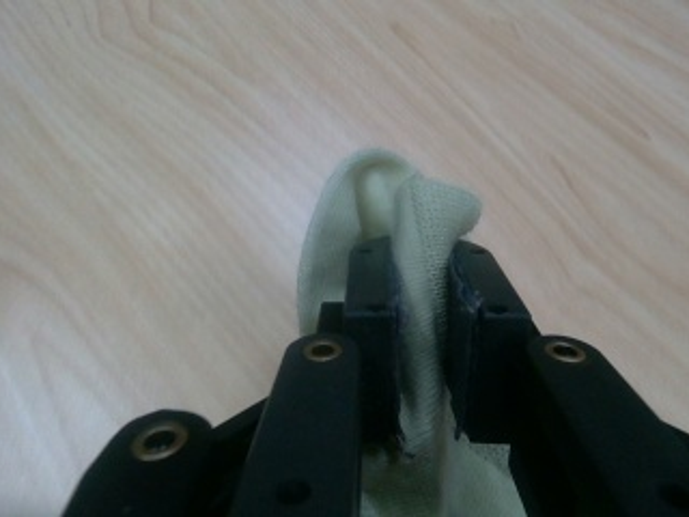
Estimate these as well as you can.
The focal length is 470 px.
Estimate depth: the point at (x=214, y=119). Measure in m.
Around 0.221 metres
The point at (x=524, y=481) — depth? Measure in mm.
Around 72 millimetres
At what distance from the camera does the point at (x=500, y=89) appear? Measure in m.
Around 0.248 metres
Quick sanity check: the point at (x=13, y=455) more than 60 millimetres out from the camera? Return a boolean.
True
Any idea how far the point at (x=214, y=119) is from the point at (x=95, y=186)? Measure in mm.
Around 59 millimetres
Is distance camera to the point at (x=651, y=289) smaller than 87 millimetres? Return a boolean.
False
